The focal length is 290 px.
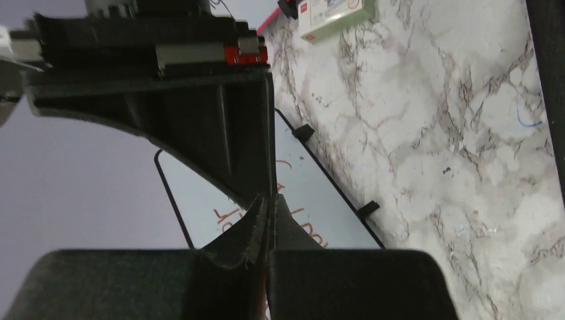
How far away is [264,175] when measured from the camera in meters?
0.158

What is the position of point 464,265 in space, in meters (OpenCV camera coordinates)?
(0.198, 0.112, 0.316)

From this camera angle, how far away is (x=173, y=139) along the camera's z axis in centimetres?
13.7

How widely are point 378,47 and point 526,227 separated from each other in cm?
26.9

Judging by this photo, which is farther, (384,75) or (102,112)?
(384,75)

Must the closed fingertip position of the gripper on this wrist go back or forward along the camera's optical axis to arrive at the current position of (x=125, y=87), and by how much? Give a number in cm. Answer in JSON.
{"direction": "back", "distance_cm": 3.2}

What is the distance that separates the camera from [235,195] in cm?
15.5

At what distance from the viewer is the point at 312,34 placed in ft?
1.436

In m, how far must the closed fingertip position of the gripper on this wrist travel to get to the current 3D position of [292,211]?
0.238

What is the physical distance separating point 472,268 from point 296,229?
30.6 cm

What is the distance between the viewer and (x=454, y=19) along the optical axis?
325 mm

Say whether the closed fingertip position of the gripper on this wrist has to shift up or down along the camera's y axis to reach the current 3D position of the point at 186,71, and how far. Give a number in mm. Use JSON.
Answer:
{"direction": "up", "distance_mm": 58}

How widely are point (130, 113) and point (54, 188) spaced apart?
0.594 metres

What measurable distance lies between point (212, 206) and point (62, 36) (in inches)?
11.62

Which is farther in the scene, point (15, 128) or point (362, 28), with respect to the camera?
point (15, 128)

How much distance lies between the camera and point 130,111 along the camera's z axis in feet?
0.409

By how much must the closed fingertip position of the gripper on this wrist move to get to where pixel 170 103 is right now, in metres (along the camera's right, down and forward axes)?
(-0.045, -0.046, -0.017)

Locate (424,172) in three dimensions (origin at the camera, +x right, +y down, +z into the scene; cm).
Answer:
(16.8, 1.1, 34.6)

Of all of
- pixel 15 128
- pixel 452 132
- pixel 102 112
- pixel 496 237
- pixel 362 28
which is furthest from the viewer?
pixel 15 128

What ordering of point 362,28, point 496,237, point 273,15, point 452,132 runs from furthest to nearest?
point 273,15, point 362,28, point 452,132, point 496,237

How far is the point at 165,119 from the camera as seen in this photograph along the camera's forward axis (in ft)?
0.437

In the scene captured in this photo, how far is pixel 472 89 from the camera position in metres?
0.312

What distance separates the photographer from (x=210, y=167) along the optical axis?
14.7cm

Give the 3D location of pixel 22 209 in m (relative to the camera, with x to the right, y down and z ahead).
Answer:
(-0.486, 0.085, 0.530)

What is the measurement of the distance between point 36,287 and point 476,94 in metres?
0.374

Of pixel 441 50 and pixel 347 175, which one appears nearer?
pixel 441 50

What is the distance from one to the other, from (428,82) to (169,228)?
2.119 feet
